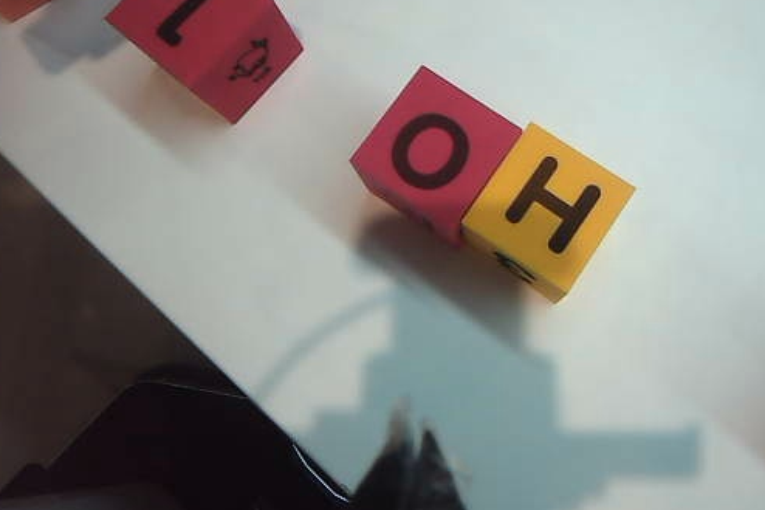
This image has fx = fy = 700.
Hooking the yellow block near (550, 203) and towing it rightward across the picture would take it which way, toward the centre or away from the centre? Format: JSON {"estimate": "away from the centre"}
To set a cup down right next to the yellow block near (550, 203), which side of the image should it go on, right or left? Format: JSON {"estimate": "right"}
